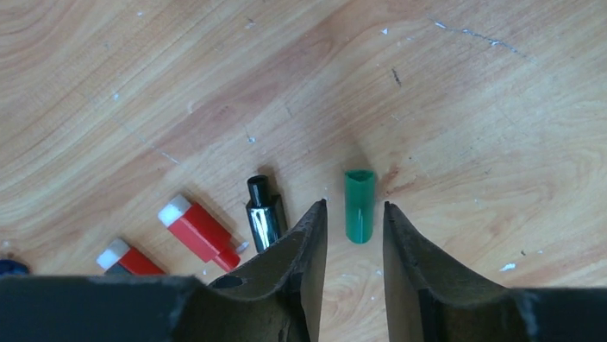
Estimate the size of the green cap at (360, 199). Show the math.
True size ≈ 3.2 cm
Opposite edges: (360, 169), (360, 243)
Size in pixels = 243 - 169 = 74 px
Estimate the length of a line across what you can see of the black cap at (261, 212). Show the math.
True size ≈ 1.5 cm
Opposite edges: (248, 216), (283, 208)
Size in pixels = √((283 - 248)² + (216 - 208)²) = 36 px
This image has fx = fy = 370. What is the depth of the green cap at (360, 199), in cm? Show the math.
Distance = focal length × true size / size in pixels = 370 × 3.2 / 74 = 16.0 cm
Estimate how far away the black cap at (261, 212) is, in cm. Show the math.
Distance = focal length × true size / size in pixels = 370 × 1.5 / 36 = 15.4 cm
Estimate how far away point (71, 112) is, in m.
0.153
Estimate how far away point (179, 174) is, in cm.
16.2
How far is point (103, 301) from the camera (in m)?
0.033
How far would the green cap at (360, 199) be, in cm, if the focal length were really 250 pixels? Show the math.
Distance = focal length × true size / size in pixels = 250 × 3.2 / 74 = 10.8 cm
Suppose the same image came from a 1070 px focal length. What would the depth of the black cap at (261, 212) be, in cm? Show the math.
Distance = focal length × true size / size in pixels = 1070 × 1.5 / 36 = 44.6 cm
